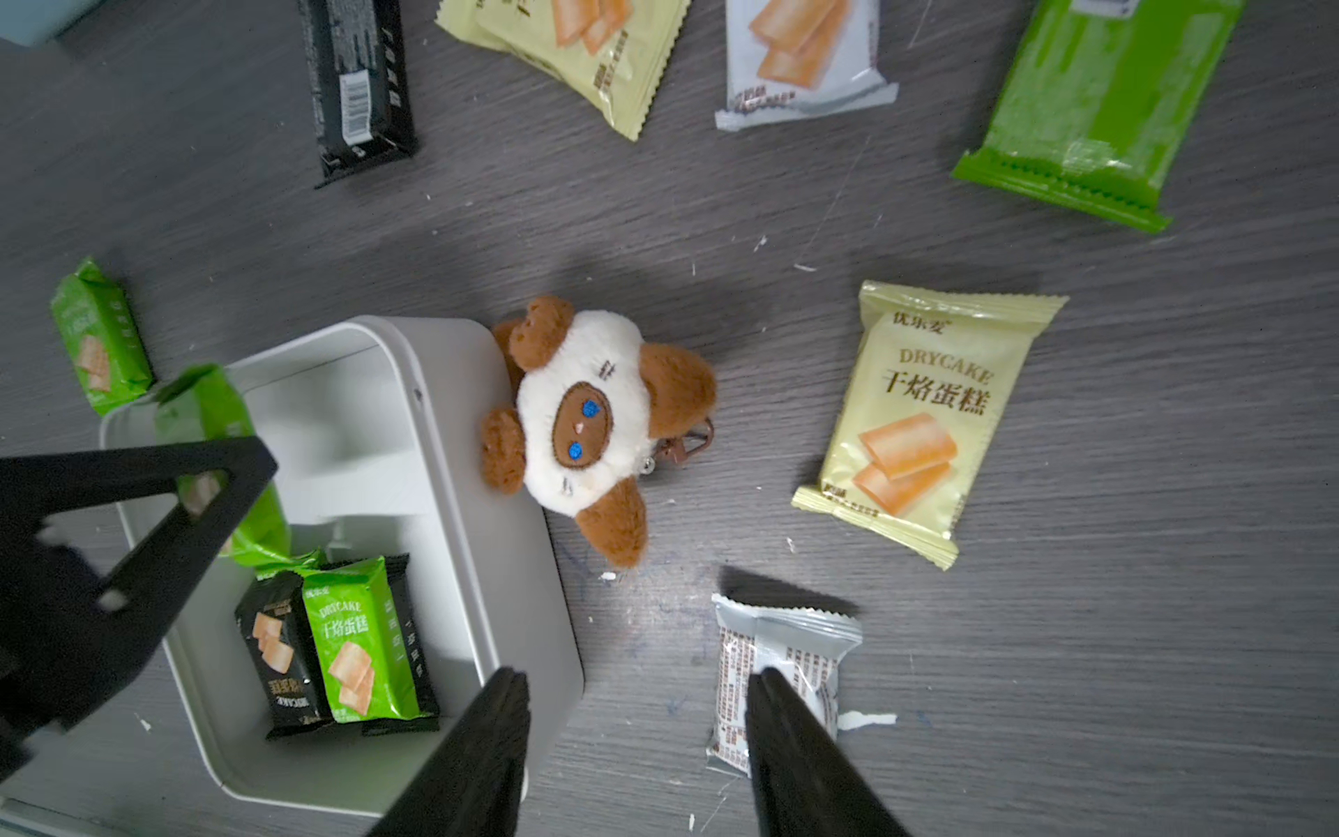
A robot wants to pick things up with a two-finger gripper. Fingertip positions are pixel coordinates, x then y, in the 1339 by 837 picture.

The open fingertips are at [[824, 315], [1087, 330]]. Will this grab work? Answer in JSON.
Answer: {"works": true}

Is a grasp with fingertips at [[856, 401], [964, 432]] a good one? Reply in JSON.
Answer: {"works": false, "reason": "too_narrow"}

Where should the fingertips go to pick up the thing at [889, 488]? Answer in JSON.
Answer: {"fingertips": [[810, 388], [1018, 447]]}

